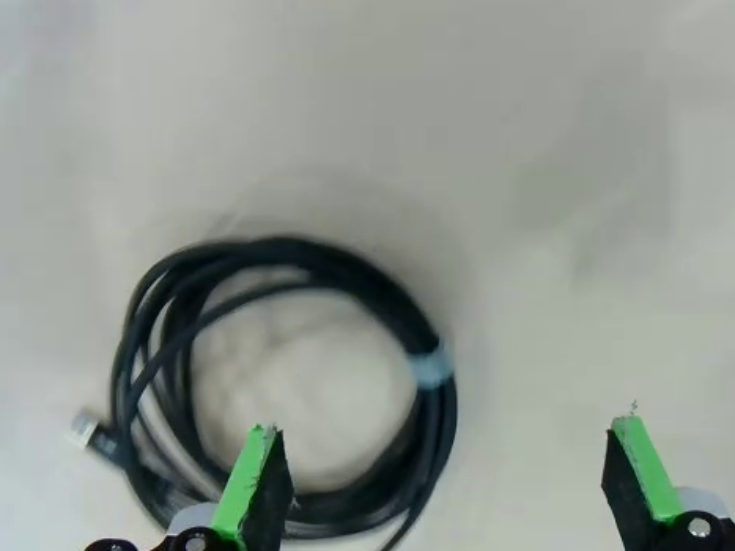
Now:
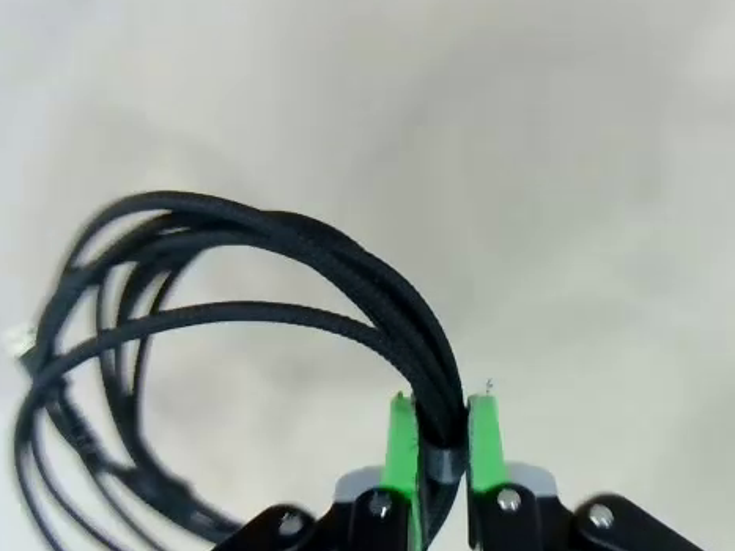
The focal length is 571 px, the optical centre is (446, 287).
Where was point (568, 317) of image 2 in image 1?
[596, 299]
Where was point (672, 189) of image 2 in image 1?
[705, 143]
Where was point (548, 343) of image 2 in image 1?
[574, 332]
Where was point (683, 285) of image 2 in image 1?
[723, 252]
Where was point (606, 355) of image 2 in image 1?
[641, 338]
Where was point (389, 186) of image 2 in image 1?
[373, 165]
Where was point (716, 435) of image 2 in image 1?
out of view
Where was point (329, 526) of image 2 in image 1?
on the gripper
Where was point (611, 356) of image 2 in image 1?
[646, 339]
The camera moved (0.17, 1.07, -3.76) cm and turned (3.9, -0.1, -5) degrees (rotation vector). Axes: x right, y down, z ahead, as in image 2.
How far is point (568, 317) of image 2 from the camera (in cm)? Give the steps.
In image 1: (596, 299)
Lens distortion: small
Without the rotation = (596, 299) rotated by (-3.9, 0.1, 5) degrees = (594, 351)
Disparity in y = 351 − 317 = 34 px
Pixels from centre = 351 − 287 = 64 px
Depth = (focal length × move down − pixels from centre × move ahead) / disparity = (571 × 1.07 − 64 × (-3.76)) / 34 = (610.97 − (-240.64)) / 34 = 851.61 / 34 = 25.0 cm
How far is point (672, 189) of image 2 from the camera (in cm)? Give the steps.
In image 1: (705, 143)
Lens distortion: too large to triangulate
Estimated depth ≈ 23.3 cm
